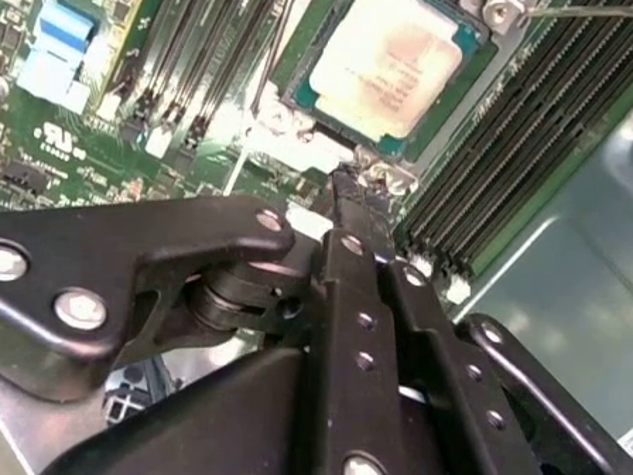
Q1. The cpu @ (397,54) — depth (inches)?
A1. about 7.6 in

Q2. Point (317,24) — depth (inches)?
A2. about 7.7 in

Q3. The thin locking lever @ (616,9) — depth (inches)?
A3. about 6.0 in

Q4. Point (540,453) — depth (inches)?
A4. about 4.1 in

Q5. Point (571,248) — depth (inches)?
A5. about 8.4 in

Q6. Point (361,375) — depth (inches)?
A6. about 3.1 in

